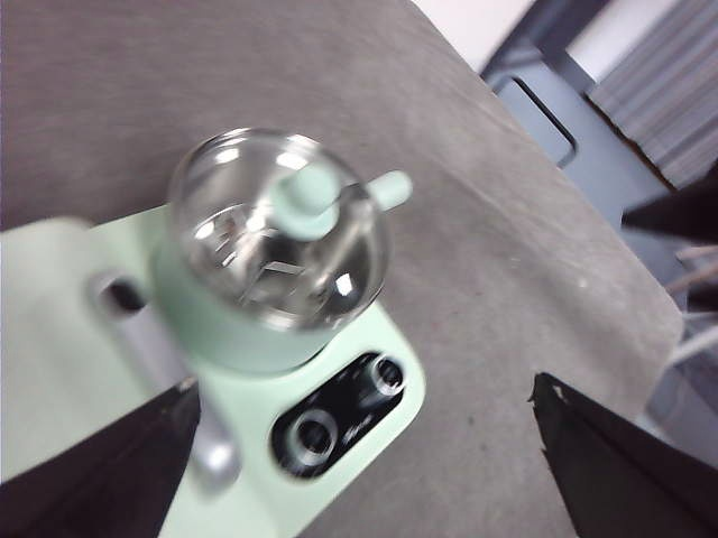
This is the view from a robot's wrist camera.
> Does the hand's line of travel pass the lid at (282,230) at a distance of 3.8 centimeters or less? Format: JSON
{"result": false}
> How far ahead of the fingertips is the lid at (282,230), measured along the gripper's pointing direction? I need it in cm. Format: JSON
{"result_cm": 21.4}
